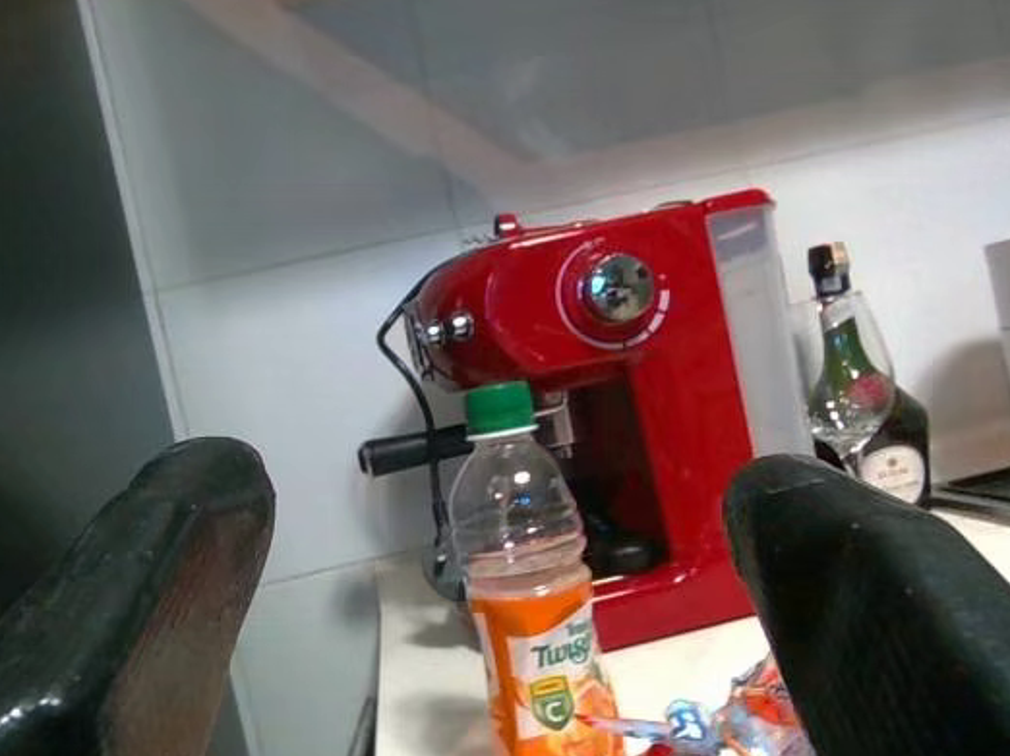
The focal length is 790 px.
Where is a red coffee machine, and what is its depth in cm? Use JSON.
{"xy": [641, 323], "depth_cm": 50.3}
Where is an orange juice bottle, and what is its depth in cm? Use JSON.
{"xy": [517, 521], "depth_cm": 32.6}
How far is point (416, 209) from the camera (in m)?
0.73
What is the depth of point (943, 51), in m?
0.82
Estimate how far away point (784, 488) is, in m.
0.09
